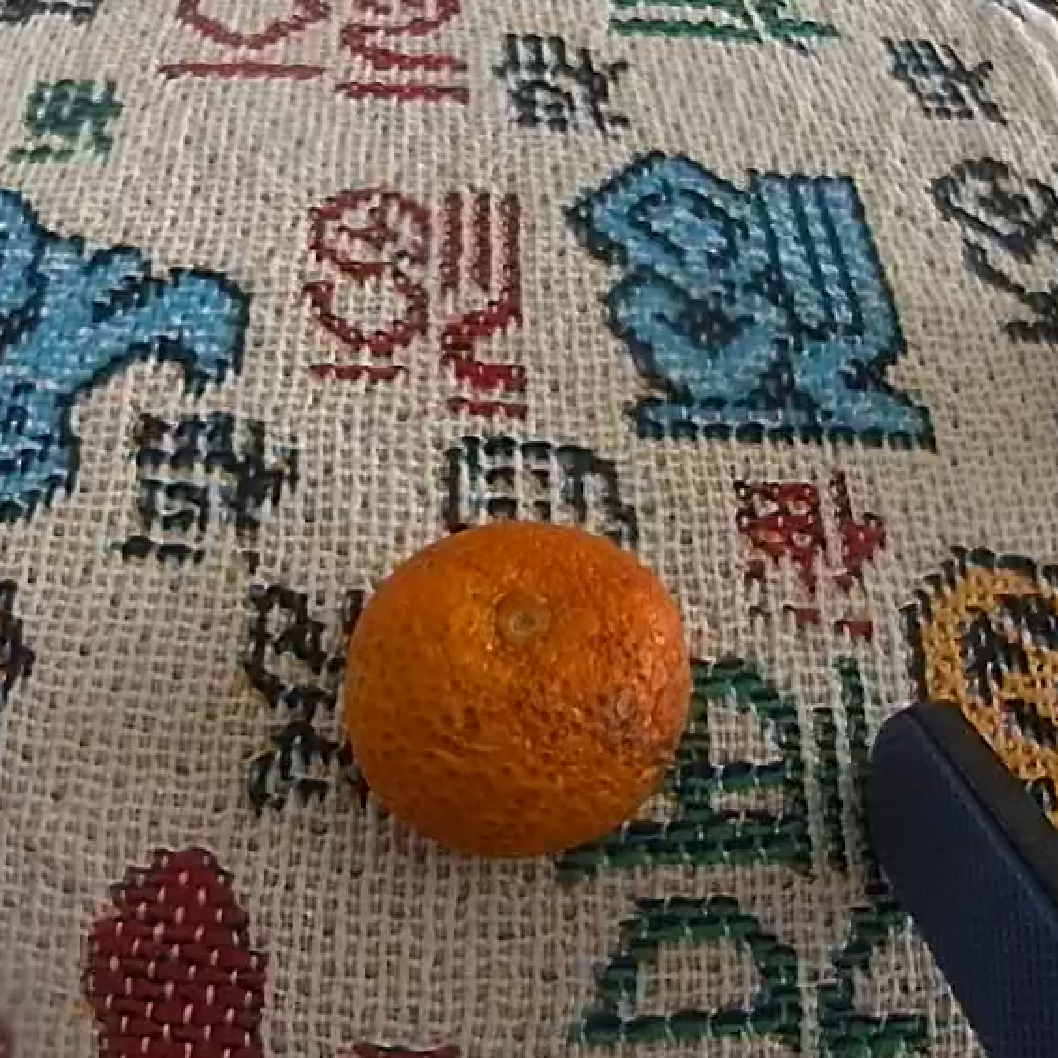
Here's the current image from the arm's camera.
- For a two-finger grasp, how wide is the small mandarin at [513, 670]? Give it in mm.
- 30mm
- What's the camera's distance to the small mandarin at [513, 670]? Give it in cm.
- 9.4cm
